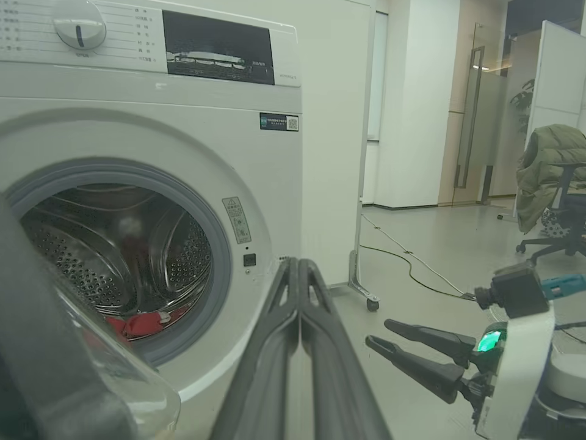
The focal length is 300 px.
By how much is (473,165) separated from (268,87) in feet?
12.111

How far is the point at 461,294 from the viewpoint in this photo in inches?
55.06

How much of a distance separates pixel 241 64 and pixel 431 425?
844 mm

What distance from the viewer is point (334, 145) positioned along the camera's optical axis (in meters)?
1.124

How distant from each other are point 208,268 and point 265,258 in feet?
0.337

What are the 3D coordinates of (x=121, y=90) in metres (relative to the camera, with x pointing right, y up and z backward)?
(-0.195, 0.147, -0.333)

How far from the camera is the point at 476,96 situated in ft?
10.558

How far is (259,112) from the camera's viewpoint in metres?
0.410

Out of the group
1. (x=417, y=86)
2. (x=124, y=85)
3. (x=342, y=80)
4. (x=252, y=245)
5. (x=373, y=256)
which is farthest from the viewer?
(x=417, y=86)

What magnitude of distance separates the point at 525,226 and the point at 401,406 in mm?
1820

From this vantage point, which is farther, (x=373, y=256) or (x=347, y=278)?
(x=373, y=256)

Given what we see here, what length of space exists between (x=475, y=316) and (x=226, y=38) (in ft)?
4.290

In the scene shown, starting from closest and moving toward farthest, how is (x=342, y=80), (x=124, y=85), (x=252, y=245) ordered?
1. (x=124, y=85)
2. (x=252, y=245)
3. (x=342, y=80)

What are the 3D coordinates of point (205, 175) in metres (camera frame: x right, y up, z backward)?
(-0.123, 0.062, -0.420)

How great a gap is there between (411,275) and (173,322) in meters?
1.372

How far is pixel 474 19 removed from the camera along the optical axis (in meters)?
2.995

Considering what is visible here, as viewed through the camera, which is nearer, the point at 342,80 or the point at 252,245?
the point at 252,245

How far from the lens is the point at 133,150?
0.370m

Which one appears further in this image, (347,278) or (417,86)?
(417,86)

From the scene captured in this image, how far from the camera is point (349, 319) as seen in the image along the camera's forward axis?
3.815 ft

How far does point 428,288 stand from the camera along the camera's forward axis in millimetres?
1435

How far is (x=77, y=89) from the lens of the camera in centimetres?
31.4

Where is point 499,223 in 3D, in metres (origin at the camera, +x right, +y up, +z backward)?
(1.935, -0.038, -2.813)
